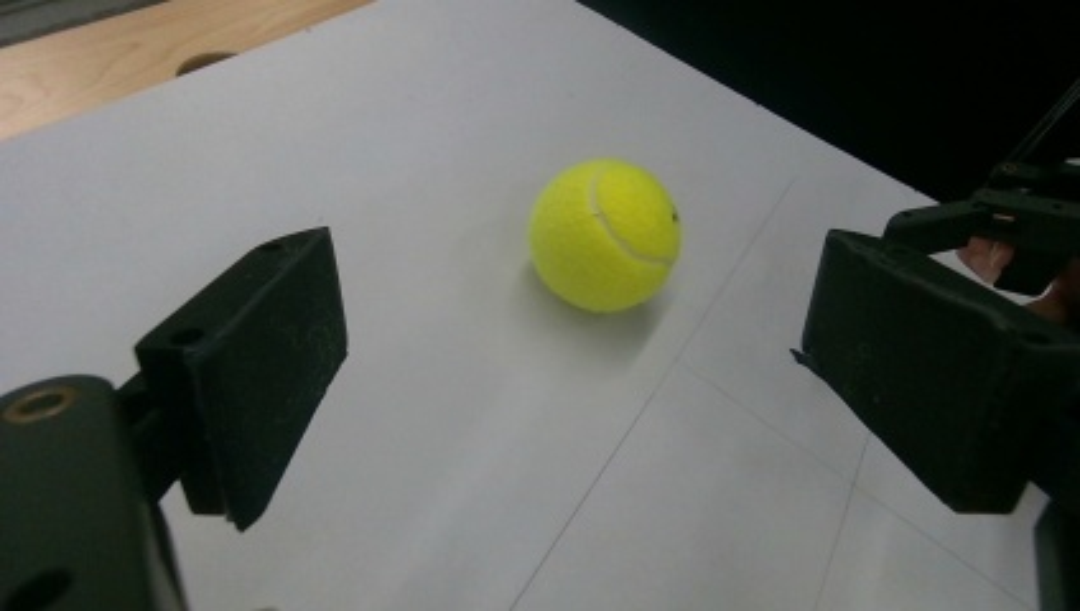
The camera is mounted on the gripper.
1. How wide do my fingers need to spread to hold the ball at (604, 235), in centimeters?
6.4 centimeters
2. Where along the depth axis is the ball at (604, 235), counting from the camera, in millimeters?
218 millimeters
